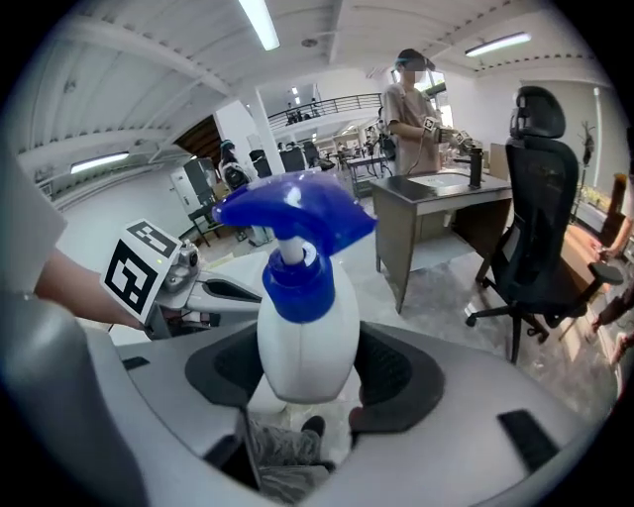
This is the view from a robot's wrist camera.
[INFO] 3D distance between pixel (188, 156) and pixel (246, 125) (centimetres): 210.8
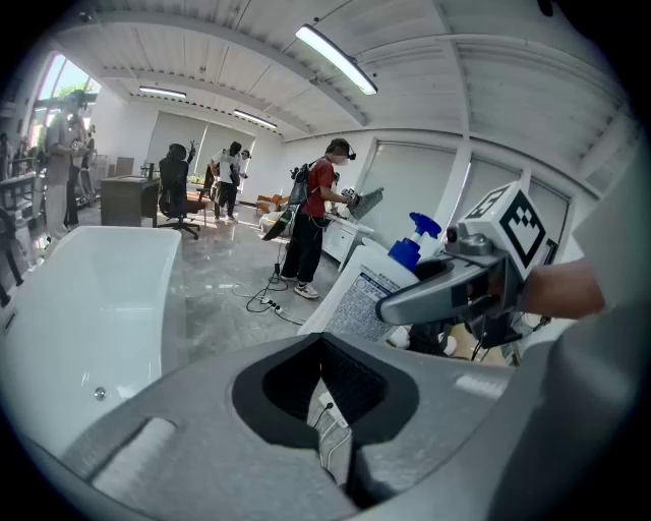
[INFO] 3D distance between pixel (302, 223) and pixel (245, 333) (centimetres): 104.4
